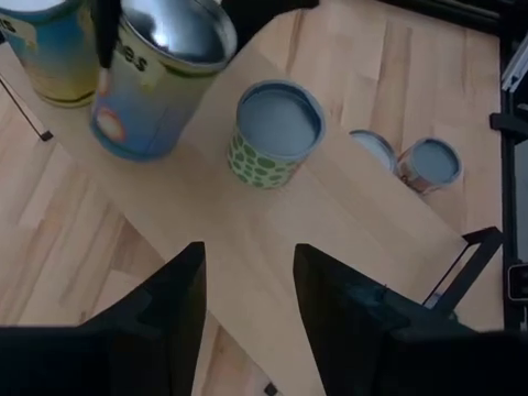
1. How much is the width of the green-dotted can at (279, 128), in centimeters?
Approximately 5.8 cm.
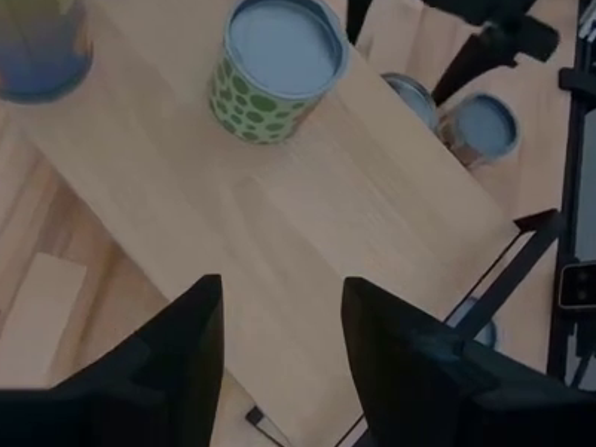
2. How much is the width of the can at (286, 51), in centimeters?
Approximately 5.8 cm.
